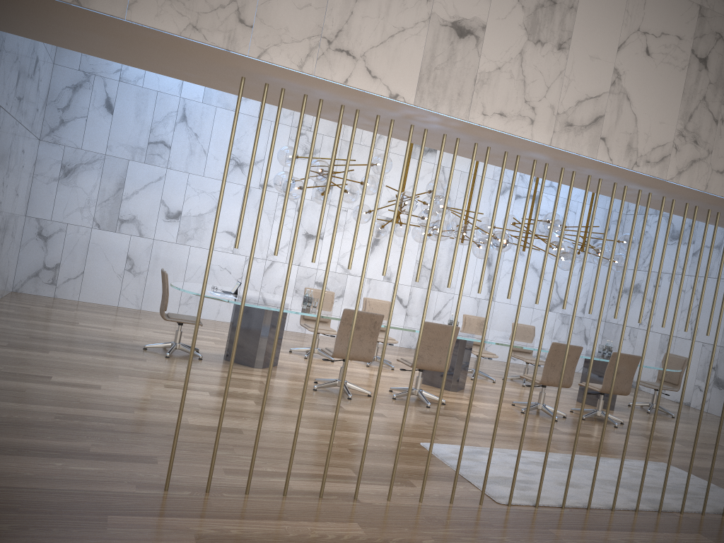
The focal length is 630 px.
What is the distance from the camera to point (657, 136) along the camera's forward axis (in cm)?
437

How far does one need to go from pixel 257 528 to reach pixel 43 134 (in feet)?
29.3

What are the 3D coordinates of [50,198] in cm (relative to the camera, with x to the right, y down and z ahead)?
(-510, -120, 1026)

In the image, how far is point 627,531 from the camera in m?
4.46

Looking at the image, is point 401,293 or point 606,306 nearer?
point 401,293

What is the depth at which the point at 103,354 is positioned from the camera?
6.90 metres

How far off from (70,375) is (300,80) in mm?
3755

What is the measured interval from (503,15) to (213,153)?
26.4 feet

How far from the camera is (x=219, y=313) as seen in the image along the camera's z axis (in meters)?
11.4

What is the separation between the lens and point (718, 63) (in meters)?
4.51

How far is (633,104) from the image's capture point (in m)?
4.28

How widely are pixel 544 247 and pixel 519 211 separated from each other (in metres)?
1.02

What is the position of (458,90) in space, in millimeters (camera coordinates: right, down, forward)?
(587, -1099, 3814)

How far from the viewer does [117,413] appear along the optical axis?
4.93 m

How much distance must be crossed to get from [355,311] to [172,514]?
156 cm

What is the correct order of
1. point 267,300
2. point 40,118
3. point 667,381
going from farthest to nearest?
1. point 667,381
2. point 40,118
3. point 267,300

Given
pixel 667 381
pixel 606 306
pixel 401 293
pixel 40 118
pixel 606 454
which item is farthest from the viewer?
pixel 606 306

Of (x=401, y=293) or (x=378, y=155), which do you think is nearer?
(x=378, y=155)

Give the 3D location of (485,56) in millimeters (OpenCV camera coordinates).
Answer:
(759, -1324, 3857)

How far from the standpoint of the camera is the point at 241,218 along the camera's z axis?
369 cm

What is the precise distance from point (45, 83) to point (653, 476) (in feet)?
32.3

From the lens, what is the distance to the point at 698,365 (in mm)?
11960
